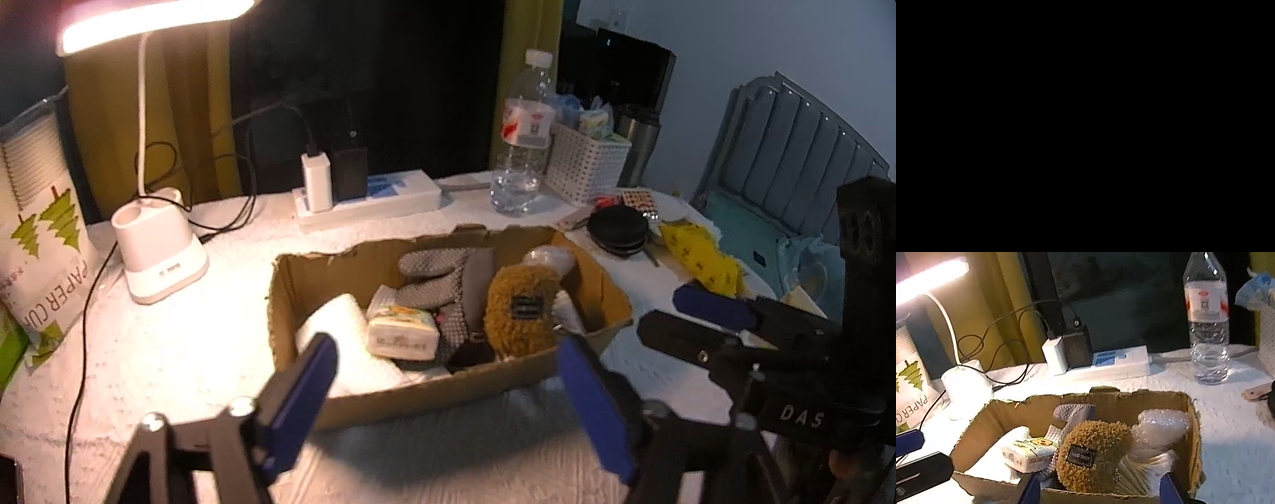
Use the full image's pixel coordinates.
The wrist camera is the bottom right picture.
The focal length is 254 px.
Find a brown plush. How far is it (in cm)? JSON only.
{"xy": [1093, 456], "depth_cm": 20.4}
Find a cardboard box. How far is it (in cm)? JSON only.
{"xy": [1111, 503], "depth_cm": 18.3}
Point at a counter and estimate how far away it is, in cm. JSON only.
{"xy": [1247, 470], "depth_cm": 23.2}
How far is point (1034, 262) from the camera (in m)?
0.679
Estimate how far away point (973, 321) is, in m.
0.552
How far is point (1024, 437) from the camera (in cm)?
30.2
